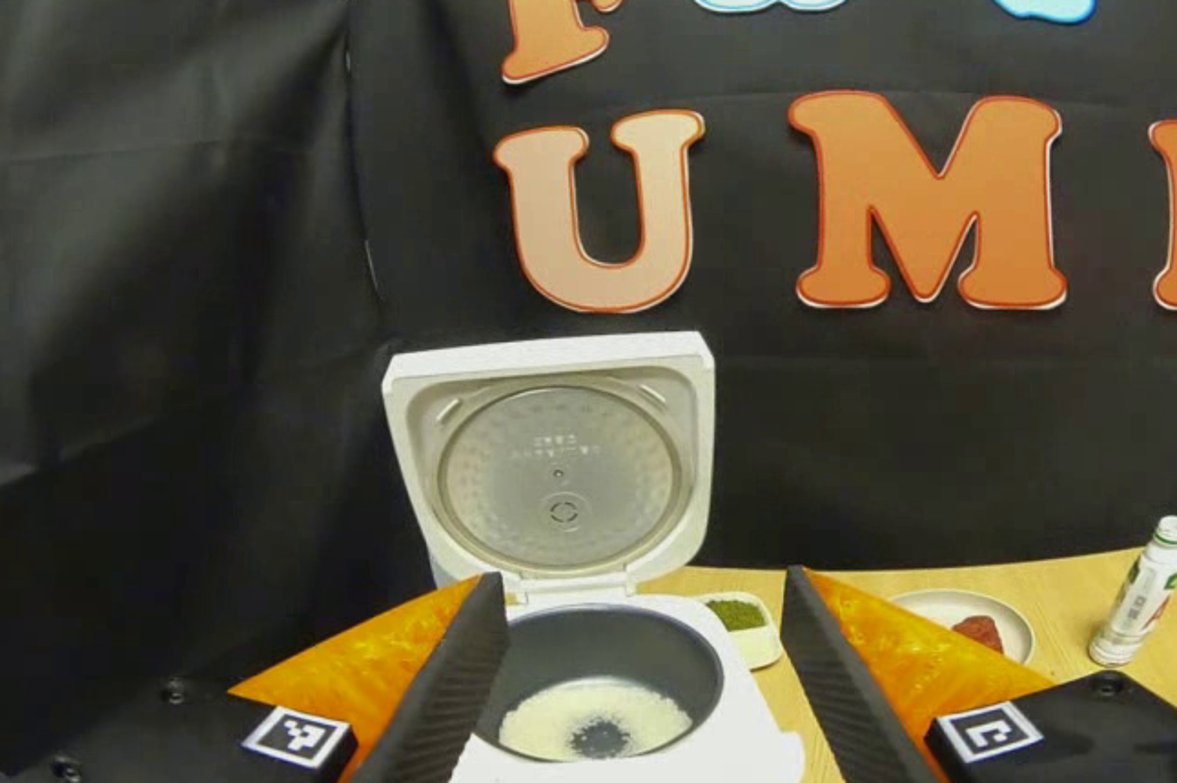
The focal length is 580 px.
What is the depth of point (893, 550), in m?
0.708
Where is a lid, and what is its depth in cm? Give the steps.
Pixel: (551, 428)
Opposite edges: (404, 478), (711, 456)
Size in the image = √((711 − 404)² + (478 − 456)²) = 308 px
Physical size ≈ 23.9 cm
Distance = focal length × physical size / size in the image = 580 × 23.9 / 308 = 45.0 cm
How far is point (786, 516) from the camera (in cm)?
77.2
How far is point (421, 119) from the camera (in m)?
0.876
